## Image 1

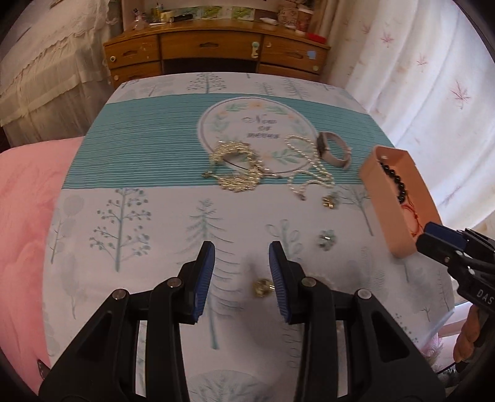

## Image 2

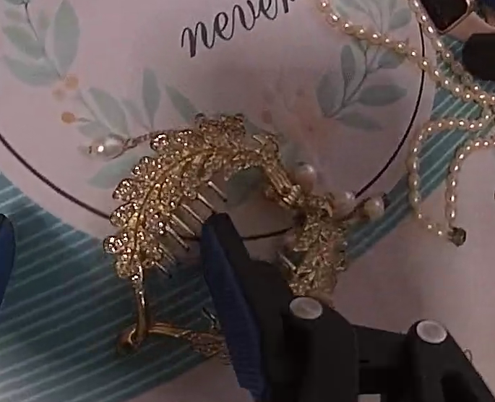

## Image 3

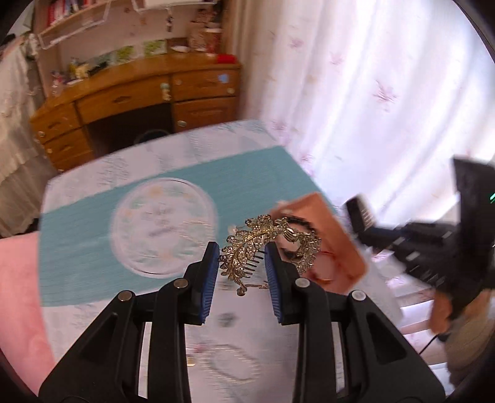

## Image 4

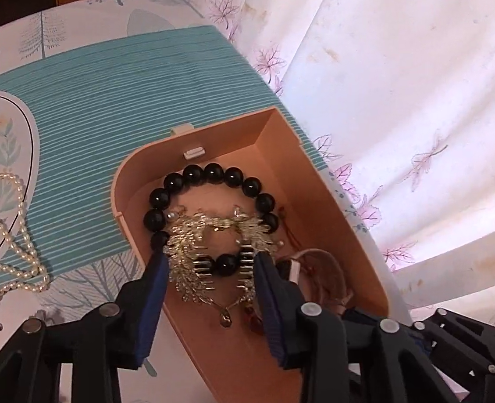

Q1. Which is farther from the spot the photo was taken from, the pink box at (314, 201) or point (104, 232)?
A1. the pink box at (314, 201)

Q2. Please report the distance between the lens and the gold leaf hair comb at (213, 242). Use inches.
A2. 6.8 in

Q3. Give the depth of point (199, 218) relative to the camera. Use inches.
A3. 6.9 in

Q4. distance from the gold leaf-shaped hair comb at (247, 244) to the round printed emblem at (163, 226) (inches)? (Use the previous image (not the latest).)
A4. 9.5 in

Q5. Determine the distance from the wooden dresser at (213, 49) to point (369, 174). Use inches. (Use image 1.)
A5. 35.3 in

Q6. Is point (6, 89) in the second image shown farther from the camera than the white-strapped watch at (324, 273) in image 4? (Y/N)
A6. N

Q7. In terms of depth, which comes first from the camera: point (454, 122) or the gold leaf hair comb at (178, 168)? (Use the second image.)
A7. the gold leaf hair comb at (178, 168)

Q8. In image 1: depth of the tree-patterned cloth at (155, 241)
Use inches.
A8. 7.3 in

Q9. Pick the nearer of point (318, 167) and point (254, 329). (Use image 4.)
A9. point (254, 329)

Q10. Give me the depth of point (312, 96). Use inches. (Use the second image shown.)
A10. 6.1 in

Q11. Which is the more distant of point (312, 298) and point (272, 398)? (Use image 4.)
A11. point (312, 298)

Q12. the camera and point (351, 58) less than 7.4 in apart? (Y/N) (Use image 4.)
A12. N

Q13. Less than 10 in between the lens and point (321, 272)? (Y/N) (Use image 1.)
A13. Y

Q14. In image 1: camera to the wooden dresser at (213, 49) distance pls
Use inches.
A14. 28.5 in

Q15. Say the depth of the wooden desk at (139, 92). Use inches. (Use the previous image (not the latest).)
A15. 27.8 in

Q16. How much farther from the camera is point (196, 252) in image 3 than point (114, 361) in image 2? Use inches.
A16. 6.8 in

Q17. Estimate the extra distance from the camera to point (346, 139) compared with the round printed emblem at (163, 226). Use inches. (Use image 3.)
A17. 3.4 in

